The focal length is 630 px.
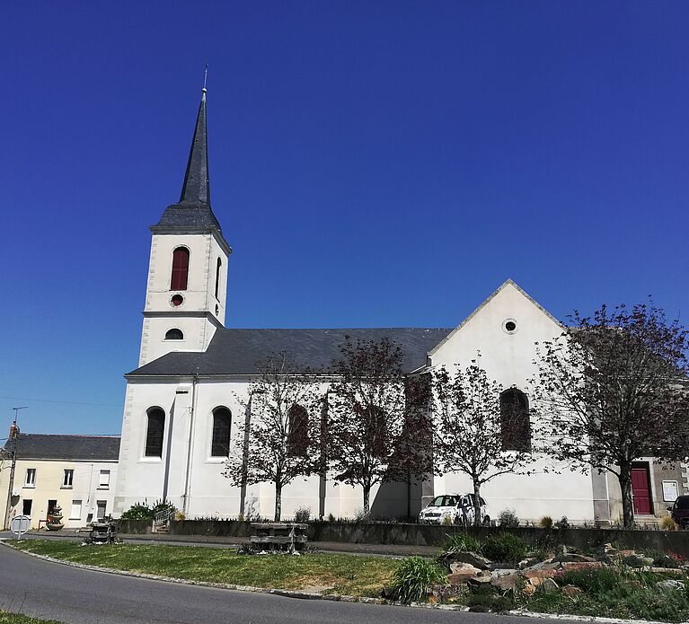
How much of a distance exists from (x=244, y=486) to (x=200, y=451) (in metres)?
3.28

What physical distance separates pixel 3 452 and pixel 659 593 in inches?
2091

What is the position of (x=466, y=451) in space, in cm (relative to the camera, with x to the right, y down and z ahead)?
(471, 537, 2411)

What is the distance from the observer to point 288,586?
1291cm

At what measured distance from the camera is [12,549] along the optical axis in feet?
78.4

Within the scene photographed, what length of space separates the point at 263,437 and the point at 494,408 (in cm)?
1204

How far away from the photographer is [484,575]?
12.3m

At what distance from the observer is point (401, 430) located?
27.1 meters

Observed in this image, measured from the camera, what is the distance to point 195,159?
1704 inches

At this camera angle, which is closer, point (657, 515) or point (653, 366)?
point (653, 366)

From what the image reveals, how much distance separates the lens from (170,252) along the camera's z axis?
40844 mm

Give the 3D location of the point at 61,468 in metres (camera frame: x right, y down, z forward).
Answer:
(-23.59, 13.03, 52.16)

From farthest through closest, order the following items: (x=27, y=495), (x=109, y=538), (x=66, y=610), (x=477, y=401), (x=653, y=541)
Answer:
1. (x=27, y=495)
2. (x=477, y=401)
3. (x=109, y=538)
4. (x=653, y=541)
5. (x=66, y=610)

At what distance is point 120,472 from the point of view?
3447 cm

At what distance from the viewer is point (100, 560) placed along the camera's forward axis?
17.5 meters

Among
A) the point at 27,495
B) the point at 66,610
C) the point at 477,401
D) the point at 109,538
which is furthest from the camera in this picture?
the point at 27,495

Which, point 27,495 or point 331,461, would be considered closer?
point 331,461

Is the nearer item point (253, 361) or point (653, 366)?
point (653, 366)

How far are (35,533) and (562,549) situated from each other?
30.2 m

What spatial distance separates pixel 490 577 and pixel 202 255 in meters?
32.0

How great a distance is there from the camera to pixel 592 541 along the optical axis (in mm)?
18094

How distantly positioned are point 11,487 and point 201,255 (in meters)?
26.9

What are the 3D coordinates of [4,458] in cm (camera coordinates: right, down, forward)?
(-2775, 1197, 5112)
